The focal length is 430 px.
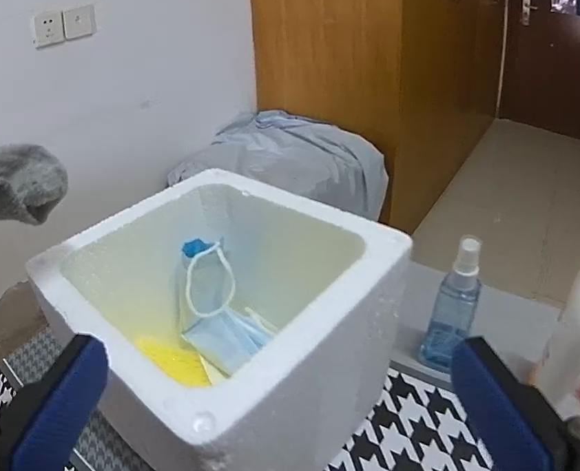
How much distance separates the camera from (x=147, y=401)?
0.15 m

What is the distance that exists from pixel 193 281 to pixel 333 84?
1.22m

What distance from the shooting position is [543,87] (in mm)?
2934

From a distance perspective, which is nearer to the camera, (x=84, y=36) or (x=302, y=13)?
(x=84, y=36)

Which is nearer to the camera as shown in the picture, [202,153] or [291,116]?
[202,153]

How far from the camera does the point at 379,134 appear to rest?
138.5 cm

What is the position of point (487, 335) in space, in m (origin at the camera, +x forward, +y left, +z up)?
(0.381, -0.197, -0.100)

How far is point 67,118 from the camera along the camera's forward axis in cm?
99.1

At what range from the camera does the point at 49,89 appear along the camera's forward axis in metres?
0.92

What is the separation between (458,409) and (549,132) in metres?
3.55

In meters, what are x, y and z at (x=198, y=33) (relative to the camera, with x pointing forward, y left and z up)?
(1.254, 0.300, 0.663)

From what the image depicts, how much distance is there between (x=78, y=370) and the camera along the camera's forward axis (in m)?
0.09

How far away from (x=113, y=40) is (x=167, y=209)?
3.211 feet

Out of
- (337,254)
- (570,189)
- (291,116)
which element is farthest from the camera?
(570,189)

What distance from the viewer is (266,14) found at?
1.39m

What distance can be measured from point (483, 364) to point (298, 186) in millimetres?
1100

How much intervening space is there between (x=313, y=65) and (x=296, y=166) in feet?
1.36

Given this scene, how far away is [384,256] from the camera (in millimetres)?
234

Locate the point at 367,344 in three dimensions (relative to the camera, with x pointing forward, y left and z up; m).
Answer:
(0.240, -0.046, -0.064)

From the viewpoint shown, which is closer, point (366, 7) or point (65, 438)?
point (65, 438)

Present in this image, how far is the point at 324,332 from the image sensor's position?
0.613 feet

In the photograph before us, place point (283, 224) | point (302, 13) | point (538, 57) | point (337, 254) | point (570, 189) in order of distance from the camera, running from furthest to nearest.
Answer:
point (538, 57), point (570, 189), point (302, 13), point (283, 224), point (337, 254)

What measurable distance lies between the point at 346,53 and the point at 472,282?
1.18 metres
